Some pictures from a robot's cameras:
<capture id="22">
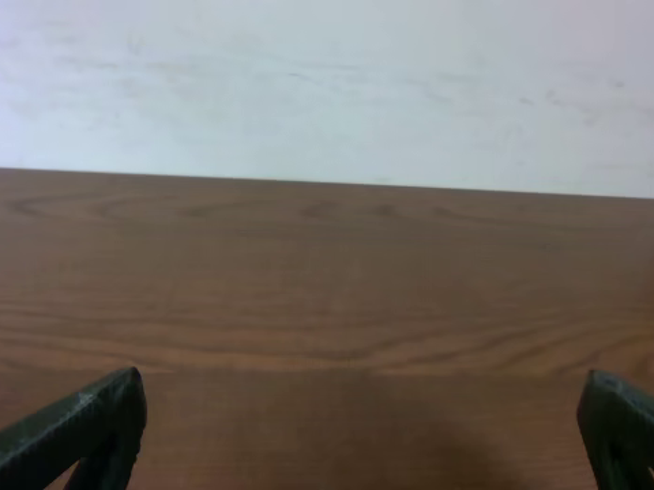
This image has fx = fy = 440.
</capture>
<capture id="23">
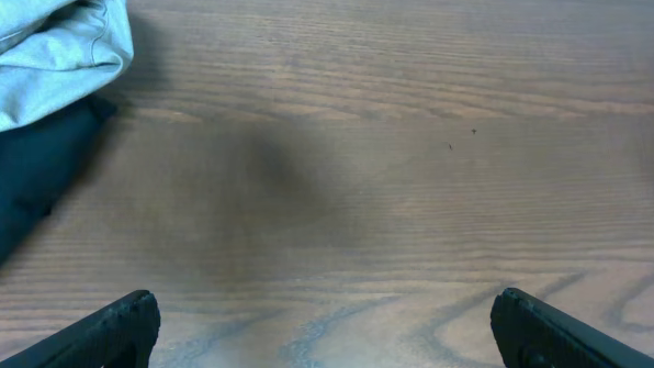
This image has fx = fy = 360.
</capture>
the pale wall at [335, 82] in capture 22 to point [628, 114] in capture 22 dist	0.383 metres
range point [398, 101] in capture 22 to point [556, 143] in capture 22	0.222 metres
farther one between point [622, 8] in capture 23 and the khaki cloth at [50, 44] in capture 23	Point [622, 8] in capture 23
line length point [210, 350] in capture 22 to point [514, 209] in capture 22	0.424 metres
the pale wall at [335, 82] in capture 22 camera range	0.538 metres
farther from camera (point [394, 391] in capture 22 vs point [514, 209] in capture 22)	Point [514, 209] in capture 22
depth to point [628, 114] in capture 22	0.543 metres
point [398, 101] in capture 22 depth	0.547 metres
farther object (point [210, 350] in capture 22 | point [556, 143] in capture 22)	Point [556, 143] in capture 22
